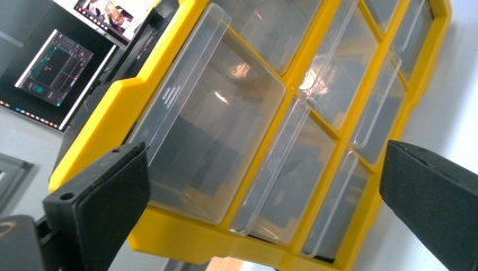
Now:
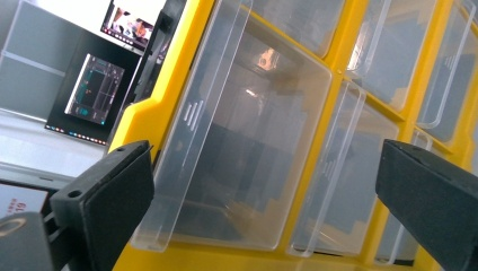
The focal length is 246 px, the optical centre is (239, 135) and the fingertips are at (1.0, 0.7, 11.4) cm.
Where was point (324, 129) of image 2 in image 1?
[273, 132]
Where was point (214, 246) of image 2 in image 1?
[168, 211]
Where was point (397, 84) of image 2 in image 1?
[339, 109]
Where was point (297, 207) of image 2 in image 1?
[241, 193]
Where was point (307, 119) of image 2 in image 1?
[260, 122]
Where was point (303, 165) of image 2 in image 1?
[252, 159]
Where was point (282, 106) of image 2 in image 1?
[243, 110]
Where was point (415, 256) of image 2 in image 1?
[336, 256]
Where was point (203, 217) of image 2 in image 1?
[163, 192]
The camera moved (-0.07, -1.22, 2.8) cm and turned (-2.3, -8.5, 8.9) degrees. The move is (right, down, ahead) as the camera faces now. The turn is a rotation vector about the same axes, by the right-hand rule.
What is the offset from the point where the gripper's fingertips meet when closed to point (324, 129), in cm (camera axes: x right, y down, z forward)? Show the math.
In image 1: (273, 132)
Lens distortion: small
With the camera's turn undone = (273, 132) rotated by (2.3, 8.5, -8.9) degrees = (310, 114)
Shift in y = 114 - 129 = -15 px
Pixels from centre = 114 - 135 = -21 px
Depth = (focal length · move down - pixels from centre · move ahead) / shift = (246 · (-1.22) - (-21) · 2.8) / (-15) = (-300.12 - (-58.8)) / (-15) = -241.32 / (-15) = 16.1 cm
Right of the camera = (x - centre x) · depth / focal length = (324 - 239) · 16.1 / 246 = 5.6 cm
Down from the camera = (y - centre y) · depth / focal length = (129 - 135) · 16.1 / 246 = -0.4 cm
Offset = (right, down, depth) - fingertips = (5.6, -0.4, 16.1) - (1.0, 0.7, 11.4) = (4.6, -1.1, 4.7) cm
Is that point where the fingertips would close? no
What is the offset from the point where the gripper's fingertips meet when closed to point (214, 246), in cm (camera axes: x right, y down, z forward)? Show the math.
In image 1: (168, 211)
Lens distortion: small
With the camera's turn undone = (168, 211) rotated by (2.3, 8.5, -8.9) degrees = (218, 205)
Shift in y = 205 - 246 = -41 px
Pixels from centre = 205 - 135 = 70 px
Depth = (focal length · move down - pixels from centre · move ahead) / shift = (246 · (-1.22) - 70 · 2.8) / (-41) = (-300.12 - 196) / (-41) = -496.12 / (-41) = 12.1 cm
Right of the camera = (x - centre x) · depth / focal length = (214 - 239) · 12.1 / 246 = -1.2 cm
Down from the camera = (y - centre y) · depth / focal length = (246 - 135) · 12.1 / 246 = 5.5 cm
Offset = (right, down, depth) - fingertips = (-1.2, 5.5, 12.1) - (1.0, 0.7, 11.4) = (-2.2, 4.8, 0.7) cm
Is that point where the fingertips would close? no
